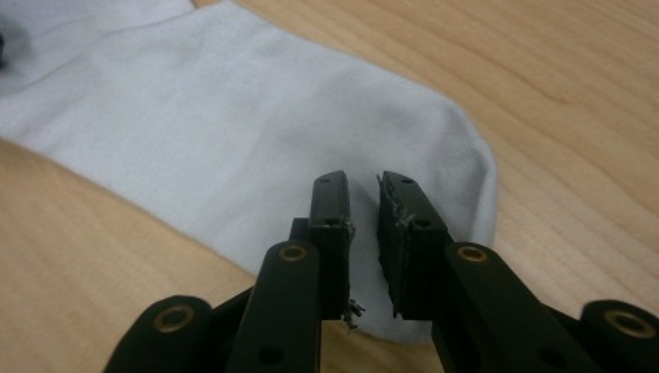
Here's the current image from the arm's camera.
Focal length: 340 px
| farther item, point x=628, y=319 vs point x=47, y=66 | point x=47, y=66 |
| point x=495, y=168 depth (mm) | 116 |
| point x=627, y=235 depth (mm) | 112 |
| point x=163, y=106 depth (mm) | 122 |
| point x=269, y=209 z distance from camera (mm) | 113 |
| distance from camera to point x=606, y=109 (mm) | 125 |
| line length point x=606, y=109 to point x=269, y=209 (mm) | 130 |
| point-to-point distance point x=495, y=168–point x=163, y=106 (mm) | 119 |
